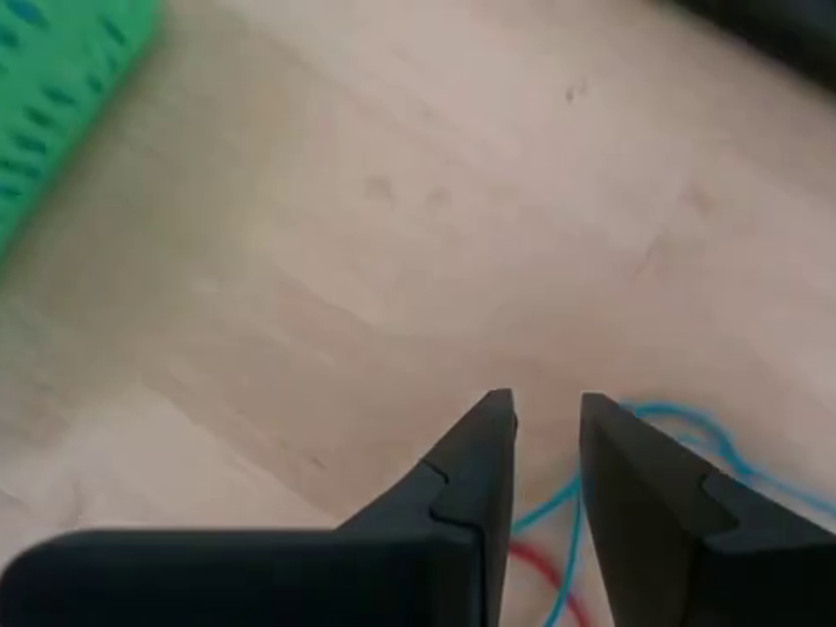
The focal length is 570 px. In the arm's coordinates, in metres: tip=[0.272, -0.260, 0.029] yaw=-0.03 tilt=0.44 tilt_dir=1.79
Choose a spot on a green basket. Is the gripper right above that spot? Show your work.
Green basket: at (37, 54)
Going straight down, the gripper lands at: (557, 398)
Offset right in the image ≈ -0.118 m
Offset up in the image ≈ 0.079 m
Image right, in the arm's axes = (cos(yaw), sin(yaw)) = (cos(-0.03), sin(-0.03)) = (1.000, -0.030)
Image up, in the arm's axes = (-sin(yaw), cos(yaw)) = (0.030, 1.000)
Move = offset right * image right + offset up * image up = -0.118 * (1.000, -0.030) + 0.079 * (0.030, 1.000) = (-0.116, 0.083) m
Goal = tip + move = (0.272, -0.260) + (-0.116, 0.083) = (0.156, -0.177) m
Length of the move = sqrt((-0.116)^2 + 0.083^2) = 0.143 m
Lined up (within 0.02 m)? 0.143 >= 0.02, so no
